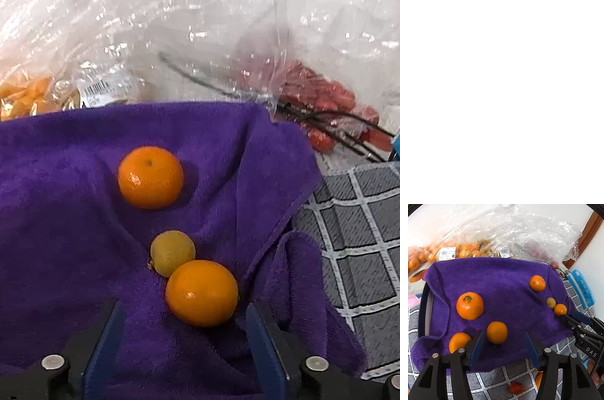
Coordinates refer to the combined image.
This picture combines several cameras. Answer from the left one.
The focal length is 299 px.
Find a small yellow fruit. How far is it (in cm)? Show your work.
Position in the image: (173, 260)
Edges: (151, 265), (189, 237)
Apparent span = √((189 - 151)² + (265 - 237)²) = 47 px
Real span ≈ 2.5 cm
Distance from the camera = focal length × real span / apparent span = 299 × 2.5 / 47 = 15.9 cm
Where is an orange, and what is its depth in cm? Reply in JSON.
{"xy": [201, 293], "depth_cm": 13.1}
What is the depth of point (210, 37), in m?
0.187
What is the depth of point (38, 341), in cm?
14.4
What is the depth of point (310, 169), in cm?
17.3
